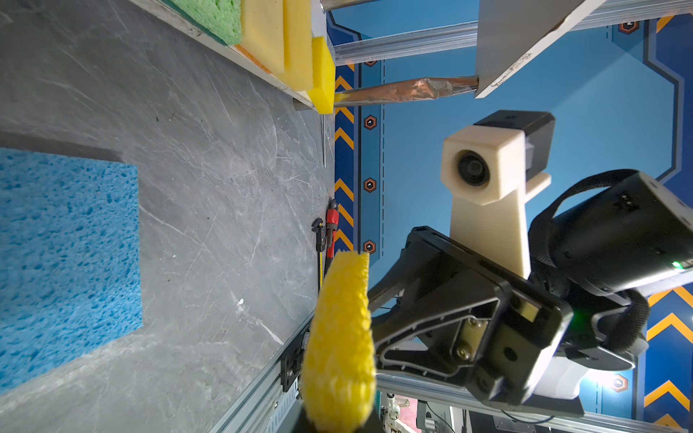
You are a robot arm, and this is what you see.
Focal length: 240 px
Would point (x=239, y=102) be more than 52 cm from the camera in this shot? No
Which of the two, point (x=236, y=329) or point (x=412, y=208), is further from the camera? Of the pair point (x=236, y=329) and point (x=412, y=208), the one farther out is point (x=412, y=208).
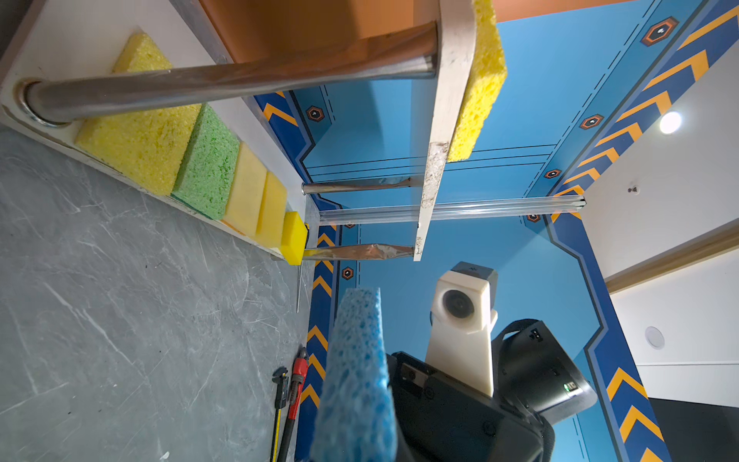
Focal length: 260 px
Would point (x=184, y=144) be more than 60 cm from the camera in this shot? No
Which of the two, point (x=243, y=121) or point (x=514, y=94), is further from the camera? Of the pair point (x=243, y=121) and point (x=514, y=94), the one farther out is point (x=514, y=94).
